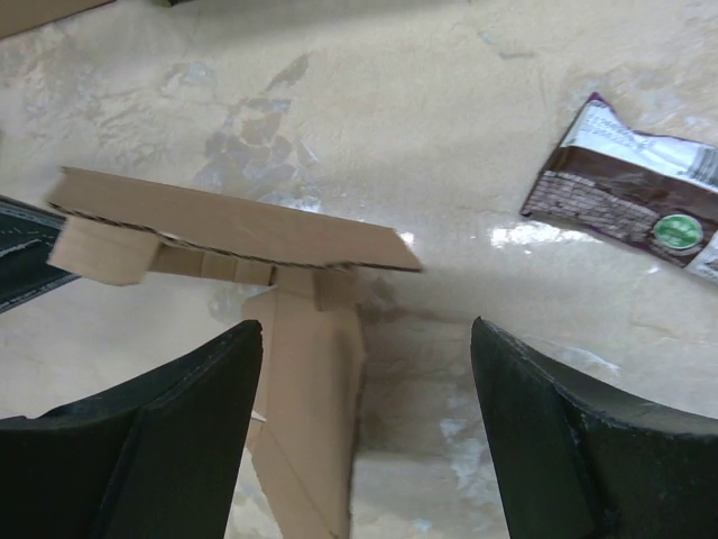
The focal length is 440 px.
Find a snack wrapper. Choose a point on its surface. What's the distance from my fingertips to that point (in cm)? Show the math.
Where the fingertips would meet: at (363, 329), depth ~ 14.9 cm
Snack wrapper: at (640, 202), depth ~ 17.7 cm
Forward = object depth - fingertip depth = 17.7 - 14.9 = 2.8 cm
Right of the fingertips ~ 11.2 cm
Down from the fingertips ~ -4.8 cm
Straight-line distance = sqrt(forward**2 + right**2 + down**2) = sqrt(2.8**2 + 11.2**2 + (-4.8)**2) = 12.5 cm
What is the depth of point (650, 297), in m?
0.194
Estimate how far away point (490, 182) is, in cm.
22.2
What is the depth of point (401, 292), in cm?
23.8
